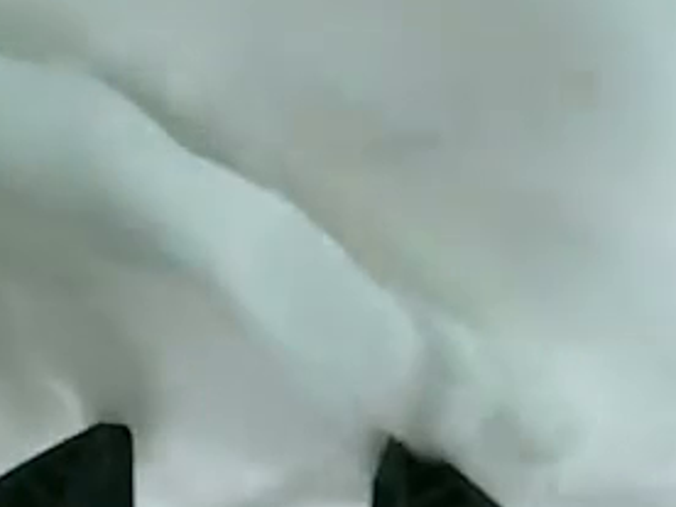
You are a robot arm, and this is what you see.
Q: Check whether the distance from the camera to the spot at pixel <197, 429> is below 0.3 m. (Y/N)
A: Y
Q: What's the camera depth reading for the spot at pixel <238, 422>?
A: Around 0.146 m.
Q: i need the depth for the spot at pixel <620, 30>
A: Somewhere near 0.140 m.
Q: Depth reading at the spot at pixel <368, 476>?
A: That's 0.150 m.
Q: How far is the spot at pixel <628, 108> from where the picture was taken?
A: It's about 0.143 m away.
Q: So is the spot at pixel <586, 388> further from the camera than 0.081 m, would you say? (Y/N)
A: Y
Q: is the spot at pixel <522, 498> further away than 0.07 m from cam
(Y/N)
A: Y
